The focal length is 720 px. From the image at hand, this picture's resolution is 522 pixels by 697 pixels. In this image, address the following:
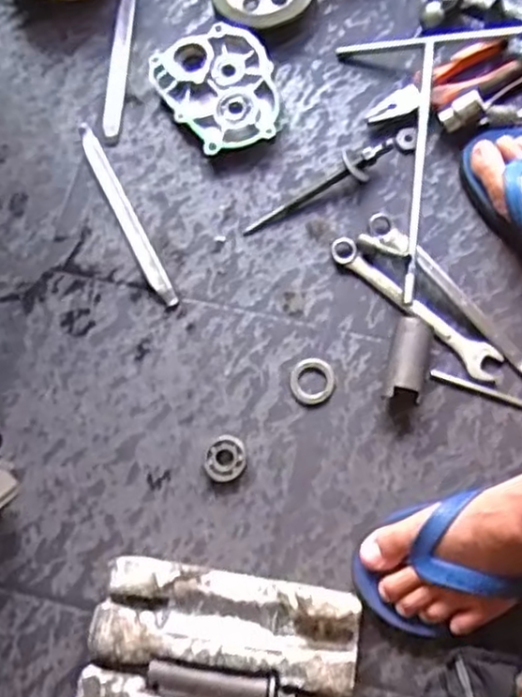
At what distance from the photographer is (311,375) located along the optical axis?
681 mm

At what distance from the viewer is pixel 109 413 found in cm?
69.8

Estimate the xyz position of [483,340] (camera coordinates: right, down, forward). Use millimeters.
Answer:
(212, -9, 664)

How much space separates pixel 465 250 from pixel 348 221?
12.1 centimetres

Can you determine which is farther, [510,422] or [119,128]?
[119,128]

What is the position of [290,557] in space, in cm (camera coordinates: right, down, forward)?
(2.9, 18.3, 64.5)

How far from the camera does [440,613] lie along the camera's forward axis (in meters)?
0.587

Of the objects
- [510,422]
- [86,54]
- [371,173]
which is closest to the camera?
[510,422]

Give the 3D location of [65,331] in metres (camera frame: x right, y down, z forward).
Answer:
(-0.191, -0.019, 0.724)

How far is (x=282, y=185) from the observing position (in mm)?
731

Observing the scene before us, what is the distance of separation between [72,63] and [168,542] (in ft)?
1.708

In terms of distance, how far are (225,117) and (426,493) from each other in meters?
0.425

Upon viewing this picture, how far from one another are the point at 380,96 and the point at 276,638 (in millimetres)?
537

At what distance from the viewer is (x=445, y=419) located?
2.150 ft

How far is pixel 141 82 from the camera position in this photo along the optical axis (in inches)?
30.54

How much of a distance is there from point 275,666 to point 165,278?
1.195ft

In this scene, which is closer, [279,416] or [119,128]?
[279,416]

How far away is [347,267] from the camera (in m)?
0.700

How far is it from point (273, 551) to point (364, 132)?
0.424m

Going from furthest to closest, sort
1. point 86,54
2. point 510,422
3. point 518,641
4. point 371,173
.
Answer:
point 86,54, point 371,173, point 510,422, point 518,641

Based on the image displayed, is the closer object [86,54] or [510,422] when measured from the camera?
[510,422]

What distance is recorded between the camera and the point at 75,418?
2.296 feet

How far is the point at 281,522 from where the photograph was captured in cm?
65.5
